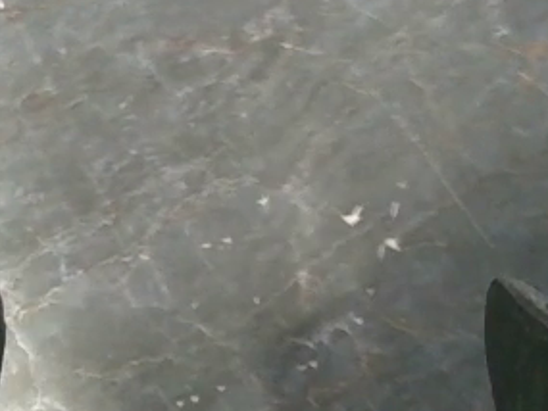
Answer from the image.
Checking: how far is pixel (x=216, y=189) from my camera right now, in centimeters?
40.3 centimeters.
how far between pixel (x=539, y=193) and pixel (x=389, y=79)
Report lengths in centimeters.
10.2 centimeters.
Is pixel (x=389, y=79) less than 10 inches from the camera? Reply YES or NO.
NO.
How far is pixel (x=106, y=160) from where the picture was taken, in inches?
15.4 inches.
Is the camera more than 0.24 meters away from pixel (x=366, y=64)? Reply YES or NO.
YES.
